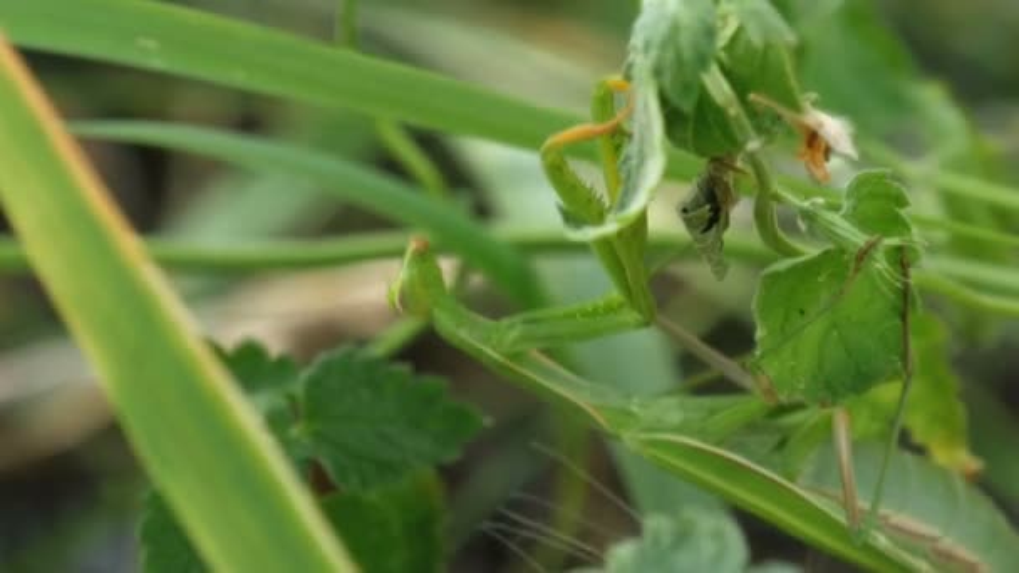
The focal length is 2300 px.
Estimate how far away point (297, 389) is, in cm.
22.7
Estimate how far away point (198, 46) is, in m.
0.235
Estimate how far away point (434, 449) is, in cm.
22.6
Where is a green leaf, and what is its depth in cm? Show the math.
Location: (377, 419)
Endpoints: (300, 404), (470, 438)
Size in the image = sqrt((470 - 300)^2 + (438 - 404)^2) = 173 px
Real size: about 1.7 cm
Depth = focal length * real size / size in the image = 2300 * 1.7 / 173 = 22.6 cm
